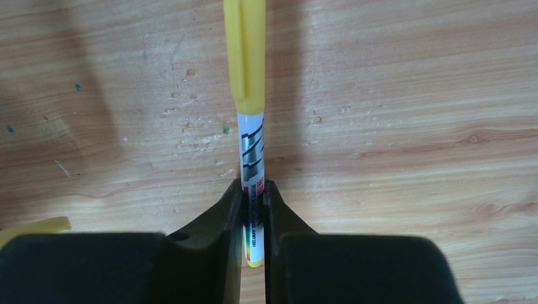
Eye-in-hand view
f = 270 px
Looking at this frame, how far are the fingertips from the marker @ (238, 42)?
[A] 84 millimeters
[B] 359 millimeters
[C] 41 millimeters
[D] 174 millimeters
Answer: [A] 84 millimeters
